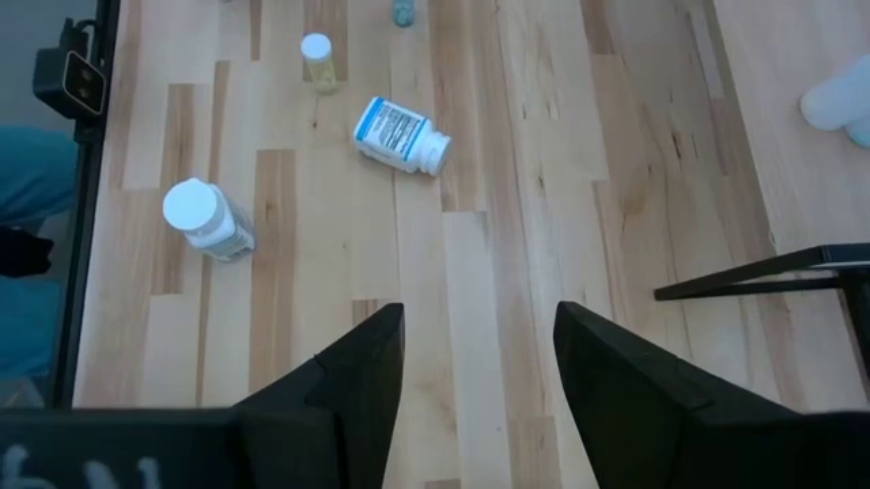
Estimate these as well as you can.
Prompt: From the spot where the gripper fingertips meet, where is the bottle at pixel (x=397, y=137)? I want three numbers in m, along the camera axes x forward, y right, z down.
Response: (0.292, -0.052, -0.118)

